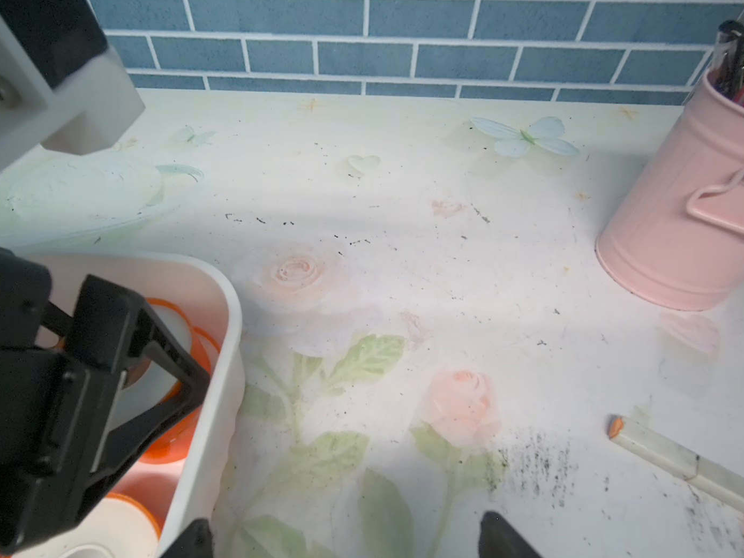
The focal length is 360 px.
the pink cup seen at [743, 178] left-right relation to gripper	Right
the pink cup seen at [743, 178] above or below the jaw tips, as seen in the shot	Above
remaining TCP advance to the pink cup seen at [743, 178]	5.8 in
